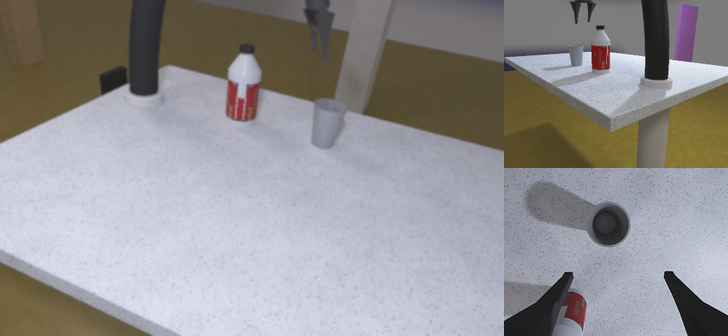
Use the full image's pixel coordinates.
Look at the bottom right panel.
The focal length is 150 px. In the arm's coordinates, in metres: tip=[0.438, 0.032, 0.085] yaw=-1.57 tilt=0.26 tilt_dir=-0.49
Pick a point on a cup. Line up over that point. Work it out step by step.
Cup: at (608, 224)
Spot straight below the gripper: (607, 243)
Gap right in the image ≈ 0.004 m
Gap up in the image ≈ 0.039 m
Image right, in the arm's axes = (cos(yaw), sin(yaw)) = (cos(-1.57), sin(-1.57)) = (0.001, -1.000)
Image up, in the arm's axes = (-sin(yaw), cos(yaw)) = (1.000, 0.001)
Move = gap right × image right + gap up × image up = 0.004 × (0.001, -1.000) + 0.039 × (1.000, 0.001) = (0.039, -0.004) m
New position = tip + move = (0.438, 0.032) + (0.039, -0.004) = (0.477, 0.028) m
Distance to move = √(0.039² + (-0.004)²) = 0.039 m
Lined up to begin with (within 0.02 m)? 0.039 ≥ 0.02, so no
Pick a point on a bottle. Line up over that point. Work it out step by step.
Bottle: at (572, 315)
Spot straight below the gripper: (607, 243)
Gap right in the image ≈ -0.064 m
Gap up in the image ≈ -0.101 m
Image right, in the arm's axes = (cos(yaw), sin(yaw)) = (cos(-1.57), sin(-1.57)) = (0.001, -1.000)
Image up, in the arm's axes = (-sin(yaw), cos(yaw)) = (1.000, 0.001)
Move = gap right × image right + gap up × image up = -0.064 × (0.001, -1.000) + (-0.101) × (1.000, 0.001) = (-0.101, 0.064) m
New position = tip + move = (0.438, 0.032) + (-0.101, 0.064) = (0.337, 0.096) m
Distance to move = √((-0.101)² + 0.064²) = 0.120 m
Lined up to begin with (within 0.02 m)? 0.120 ≥ 0.02, so no
